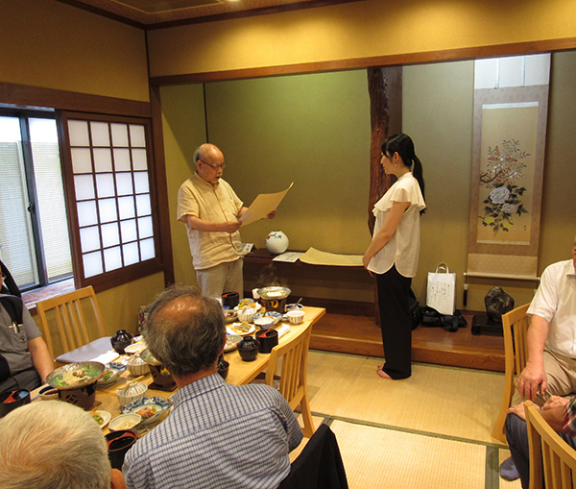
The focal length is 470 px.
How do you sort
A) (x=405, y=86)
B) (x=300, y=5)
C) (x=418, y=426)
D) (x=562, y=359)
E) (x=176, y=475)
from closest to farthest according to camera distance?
(x=176, y=475), (x=562, y=359), (x=418, y=426), (x=300, y=5), (x=405, y=86)

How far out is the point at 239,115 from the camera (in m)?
4.64

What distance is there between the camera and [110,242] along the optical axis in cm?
367

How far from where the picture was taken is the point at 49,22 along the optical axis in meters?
2.99

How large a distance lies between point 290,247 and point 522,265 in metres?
2.07

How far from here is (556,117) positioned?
12.1ft

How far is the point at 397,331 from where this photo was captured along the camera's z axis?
3105 millimetres

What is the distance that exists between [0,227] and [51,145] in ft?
2.79

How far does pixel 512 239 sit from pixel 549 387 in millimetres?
2054

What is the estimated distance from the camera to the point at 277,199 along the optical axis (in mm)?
3100

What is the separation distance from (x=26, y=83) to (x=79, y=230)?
39.6 inches

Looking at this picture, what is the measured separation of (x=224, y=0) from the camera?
3.22 metres

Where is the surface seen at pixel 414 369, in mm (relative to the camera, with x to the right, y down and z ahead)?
(885, 875, 3316)

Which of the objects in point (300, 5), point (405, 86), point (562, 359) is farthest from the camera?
point (405, 86)

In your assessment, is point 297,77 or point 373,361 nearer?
point 373,361

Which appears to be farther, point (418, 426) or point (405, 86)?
point (405, 86)

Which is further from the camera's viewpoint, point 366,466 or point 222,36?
point 222,36

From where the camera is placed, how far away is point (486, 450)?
2375mm

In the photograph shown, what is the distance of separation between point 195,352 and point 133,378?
84cm

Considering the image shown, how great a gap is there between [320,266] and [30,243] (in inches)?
99.3

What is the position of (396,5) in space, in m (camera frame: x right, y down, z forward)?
(0.71, -1.56, 3.08)

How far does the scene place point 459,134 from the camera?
12.9ft

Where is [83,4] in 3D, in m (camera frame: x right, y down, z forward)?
(-1.39, -1.63, 3.21)
